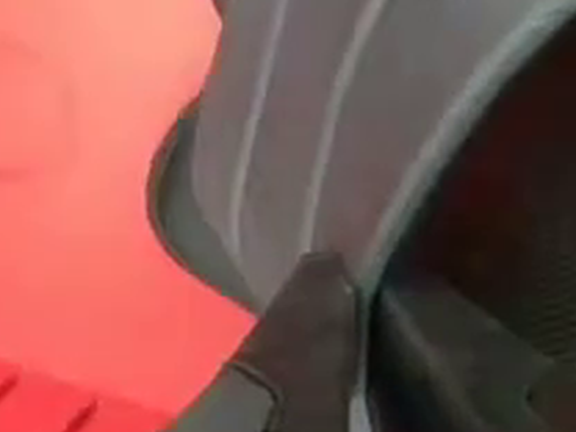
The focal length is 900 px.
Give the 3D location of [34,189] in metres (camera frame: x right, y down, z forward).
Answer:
(-0.095, -0.010, 0.335)

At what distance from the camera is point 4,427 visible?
310mm

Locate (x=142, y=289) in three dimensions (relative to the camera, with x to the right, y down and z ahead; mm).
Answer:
(-54, 27, 337)

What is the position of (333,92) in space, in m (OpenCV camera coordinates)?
(0.006, -0.015, 0.111)

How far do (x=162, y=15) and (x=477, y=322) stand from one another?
0.256 m

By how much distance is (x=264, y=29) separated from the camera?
0.427 feet

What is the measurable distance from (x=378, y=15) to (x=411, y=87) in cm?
1.2

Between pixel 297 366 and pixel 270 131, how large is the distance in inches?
2.39

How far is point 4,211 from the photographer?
338 mm

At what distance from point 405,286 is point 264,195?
0.043 m

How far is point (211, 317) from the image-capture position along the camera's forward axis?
0.336 meters

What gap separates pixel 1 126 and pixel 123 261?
6.8 centimetres

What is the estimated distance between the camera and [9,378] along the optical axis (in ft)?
1.114

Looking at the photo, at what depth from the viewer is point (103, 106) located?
1.073 ft

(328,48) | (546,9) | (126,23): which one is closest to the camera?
(546,9)

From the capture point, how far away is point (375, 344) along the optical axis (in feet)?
0.303

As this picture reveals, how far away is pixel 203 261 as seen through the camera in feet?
0.990

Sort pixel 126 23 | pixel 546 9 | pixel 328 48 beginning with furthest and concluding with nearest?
pixel 126 23, pixel 328 48, pixel 546 9

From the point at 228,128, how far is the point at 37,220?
0.695 ft

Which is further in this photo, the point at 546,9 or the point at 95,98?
the point at 95,98

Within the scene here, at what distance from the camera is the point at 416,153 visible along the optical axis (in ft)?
0.303
